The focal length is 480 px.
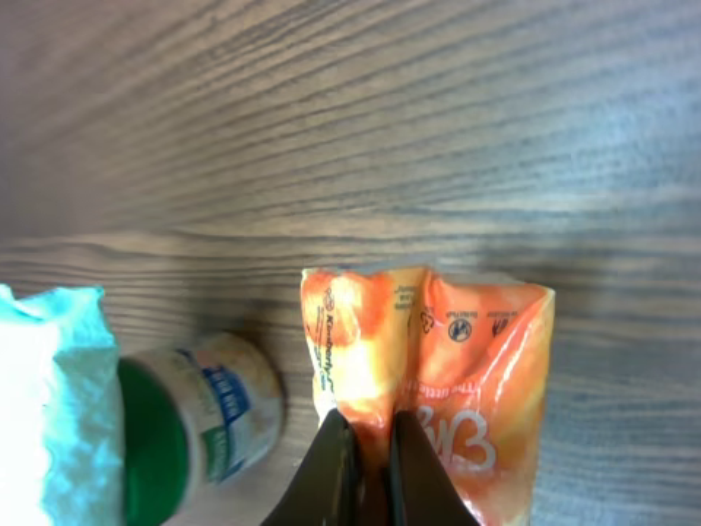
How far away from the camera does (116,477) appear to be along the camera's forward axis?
151 millimetres

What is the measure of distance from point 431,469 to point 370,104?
16.3 cm

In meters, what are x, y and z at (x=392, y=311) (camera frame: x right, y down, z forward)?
(0.008, 0.009, 0.090)

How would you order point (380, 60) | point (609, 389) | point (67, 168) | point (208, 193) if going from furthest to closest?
point (67, 168)
point (208, 193)
point (380, 60)
point (609, 389)

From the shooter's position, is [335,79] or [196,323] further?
[196,323]

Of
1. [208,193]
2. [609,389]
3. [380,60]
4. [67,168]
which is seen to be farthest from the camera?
[67,168]

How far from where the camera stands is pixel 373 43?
0.646 ft

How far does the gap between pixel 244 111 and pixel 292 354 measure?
0.118m

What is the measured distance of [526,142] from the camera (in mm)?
170

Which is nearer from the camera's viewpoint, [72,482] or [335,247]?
[72,482]

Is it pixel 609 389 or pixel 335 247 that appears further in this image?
pixel 335 247

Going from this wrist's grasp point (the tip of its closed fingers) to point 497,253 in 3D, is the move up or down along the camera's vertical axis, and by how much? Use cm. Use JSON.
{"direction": "up", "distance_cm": 3.8}

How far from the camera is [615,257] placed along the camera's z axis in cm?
15.8

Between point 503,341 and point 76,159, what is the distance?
28.8 centimetres

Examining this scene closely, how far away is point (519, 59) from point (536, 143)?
32 millimetres

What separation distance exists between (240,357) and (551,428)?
0.134 meters

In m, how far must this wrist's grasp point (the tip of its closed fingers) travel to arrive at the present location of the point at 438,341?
0.022

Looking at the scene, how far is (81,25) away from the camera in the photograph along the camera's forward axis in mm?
285

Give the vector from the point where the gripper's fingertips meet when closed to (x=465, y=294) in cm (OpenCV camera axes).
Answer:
(1.9, -2.8, 0.4)

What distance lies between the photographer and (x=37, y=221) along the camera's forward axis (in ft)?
1.038

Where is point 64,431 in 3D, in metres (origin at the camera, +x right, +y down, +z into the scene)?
(-0.079, 0.047, 0.136)

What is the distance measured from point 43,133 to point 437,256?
0.269m

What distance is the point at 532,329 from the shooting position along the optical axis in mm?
97

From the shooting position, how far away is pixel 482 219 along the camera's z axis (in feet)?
0.589

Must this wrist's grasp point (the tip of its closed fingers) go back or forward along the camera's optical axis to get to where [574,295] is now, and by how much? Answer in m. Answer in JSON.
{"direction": "forward", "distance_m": 0.070}

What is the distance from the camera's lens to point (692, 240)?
0.481 feet

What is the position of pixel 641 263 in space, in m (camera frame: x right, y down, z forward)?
(0.099, 0.000, 0.154)
